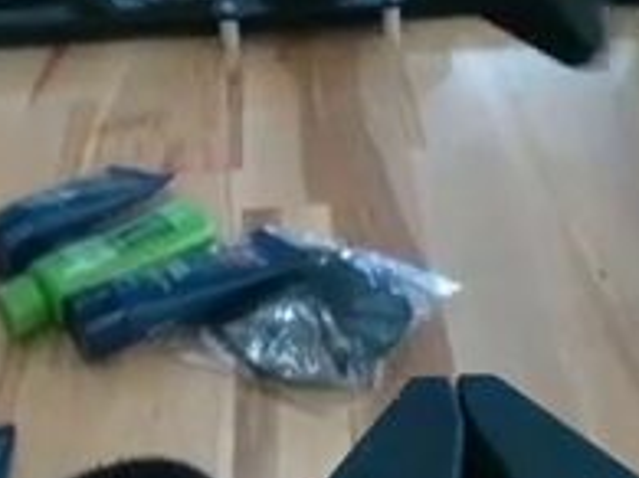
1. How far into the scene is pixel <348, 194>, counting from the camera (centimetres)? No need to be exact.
approximately 54 centimetres
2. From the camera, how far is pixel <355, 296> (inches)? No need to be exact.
approximately 18 inches
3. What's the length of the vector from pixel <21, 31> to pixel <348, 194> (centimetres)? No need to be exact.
approximately 30 centimetres
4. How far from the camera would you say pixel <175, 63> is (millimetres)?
approximately 683 millimetres
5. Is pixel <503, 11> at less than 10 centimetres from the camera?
nope
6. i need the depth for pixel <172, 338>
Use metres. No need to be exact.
approximately 0.45 metres
